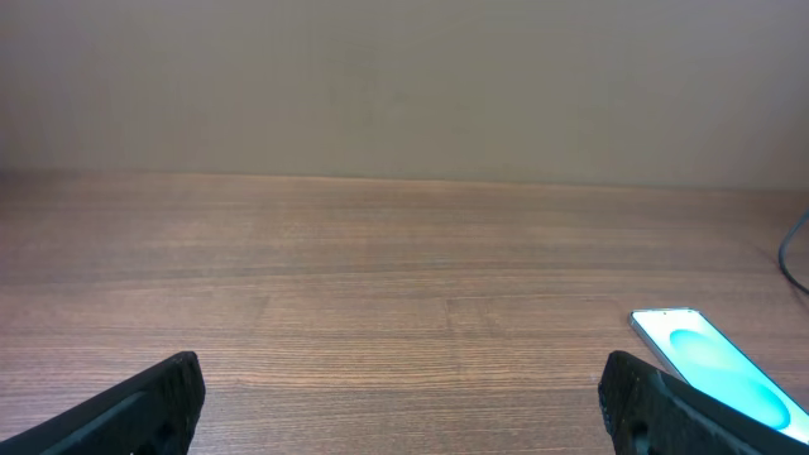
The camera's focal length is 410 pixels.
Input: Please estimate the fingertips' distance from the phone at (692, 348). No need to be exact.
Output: 35 cm.
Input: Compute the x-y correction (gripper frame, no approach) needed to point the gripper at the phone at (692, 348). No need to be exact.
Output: Right: 24 cm / down: 17 cm.
